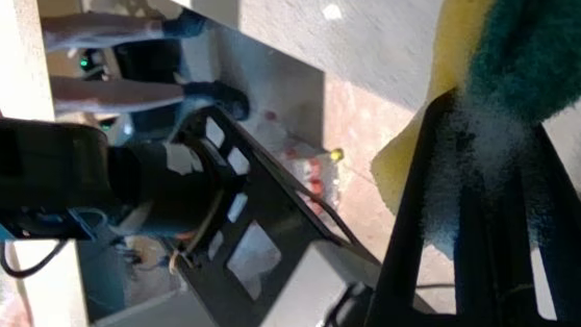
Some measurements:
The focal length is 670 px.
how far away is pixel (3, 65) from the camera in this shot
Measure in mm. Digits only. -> 1312
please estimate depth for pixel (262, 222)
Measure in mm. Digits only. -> 627
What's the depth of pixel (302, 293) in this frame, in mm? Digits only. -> 572
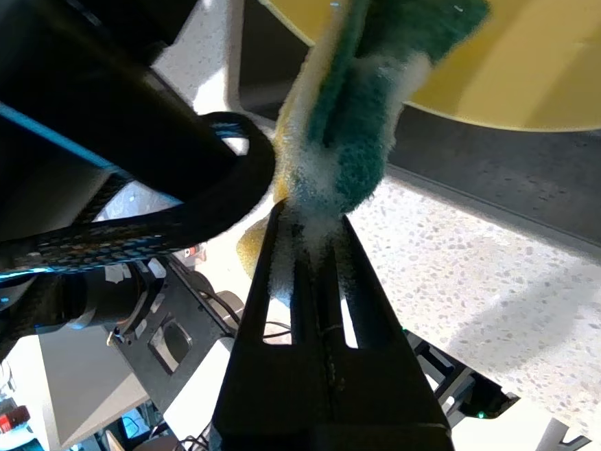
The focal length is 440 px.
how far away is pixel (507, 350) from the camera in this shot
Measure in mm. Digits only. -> 267
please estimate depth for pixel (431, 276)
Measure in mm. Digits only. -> 285
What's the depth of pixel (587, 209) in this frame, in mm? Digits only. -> 274
